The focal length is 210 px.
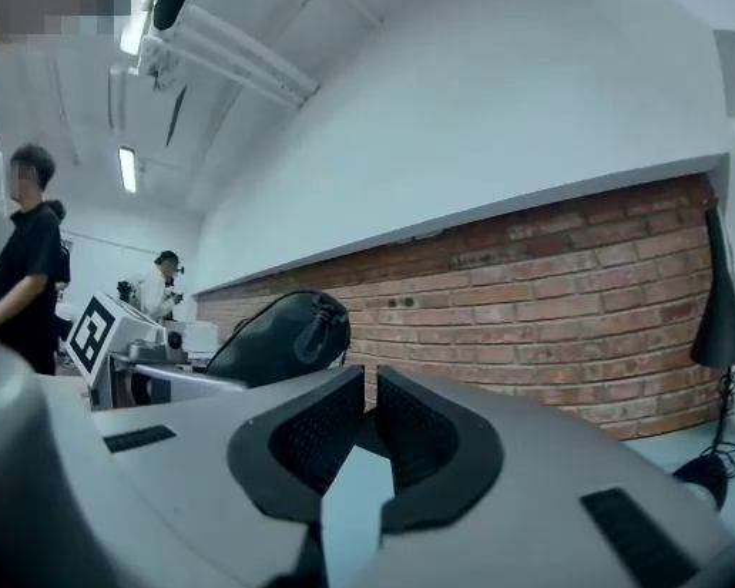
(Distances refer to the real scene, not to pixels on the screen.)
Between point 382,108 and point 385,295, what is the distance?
2.863 ft

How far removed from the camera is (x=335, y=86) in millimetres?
1122

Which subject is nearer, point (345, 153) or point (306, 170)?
point (345, 153)

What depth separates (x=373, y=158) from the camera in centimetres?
80.2

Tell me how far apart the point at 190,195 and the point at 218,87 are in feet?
8.136

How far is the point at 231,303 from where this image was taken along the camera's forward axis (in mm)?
2089

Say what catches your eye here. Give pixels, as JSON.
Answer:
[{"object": "case", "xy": [275, 335]}]

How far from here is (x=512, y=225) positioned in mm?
568

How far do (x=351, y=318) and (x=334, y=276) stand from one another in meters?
0.239

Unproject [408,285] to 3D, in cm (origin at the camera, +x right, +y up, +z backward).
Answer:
(15.1, 3.1, -79.6)

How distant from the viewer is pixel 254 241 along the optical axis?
1.526m

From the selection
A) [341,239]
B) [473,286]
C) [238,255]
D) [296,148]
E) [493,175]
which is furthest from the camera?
[238,255]

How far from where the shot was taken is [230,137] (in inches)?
77.92

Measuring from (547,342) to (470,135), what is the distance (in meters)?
0.657

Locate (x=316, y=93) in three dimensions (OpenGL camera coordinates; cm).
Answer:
(-42.0, 161.7, -128.6)

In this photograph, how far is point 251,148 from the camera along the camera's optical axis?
2.168 m

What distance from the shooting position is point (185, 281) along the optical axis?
10.803ft

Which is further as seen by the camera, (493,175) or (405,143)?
(405,143)
